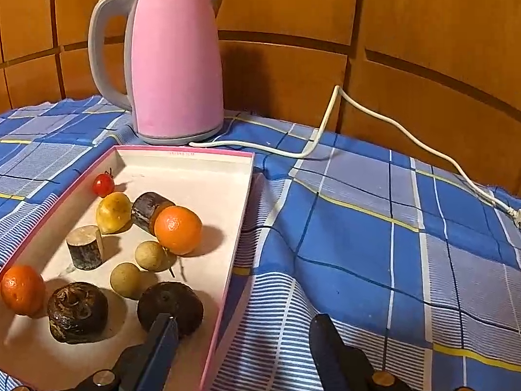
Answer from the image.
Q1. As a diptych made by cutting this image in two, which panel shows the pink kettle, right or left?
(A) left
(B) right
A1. A

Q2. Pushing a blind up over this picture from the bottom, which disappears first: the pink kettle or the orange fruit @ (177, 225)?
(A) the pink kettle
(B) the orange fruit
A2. B

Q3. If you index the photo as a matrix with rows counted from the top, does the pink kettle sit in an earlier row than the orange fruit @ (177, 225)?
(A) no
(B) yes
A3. B

